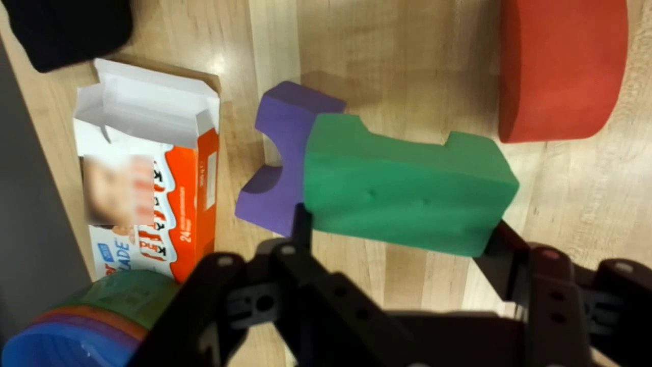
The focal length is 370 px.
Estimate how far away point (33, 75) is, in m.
0.252
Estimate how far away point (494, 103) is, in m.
0.194
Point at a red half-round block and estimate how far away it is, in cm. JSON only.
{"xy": [563, 71], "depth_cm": 14.7}
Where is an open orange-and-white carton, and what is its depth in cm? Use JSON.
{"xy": [198, 189], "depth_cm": 22.9}
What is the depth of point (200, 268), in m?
0.109
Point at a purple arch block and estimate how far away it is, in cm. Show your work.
Location: (286, 147)
Endpoints: (254, 223), (309, 88)
Size in the image = √((309 - 254)² + (223 - 88)²) = 146 px
Actual size ≈ 8.0 cm
Depth = focal length × actual size / size in the image = 370 × 8.0 / 146 = 20.3 cm
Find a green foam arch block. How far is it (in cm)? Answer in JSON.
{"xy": [407, 193], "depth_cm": 13.5}
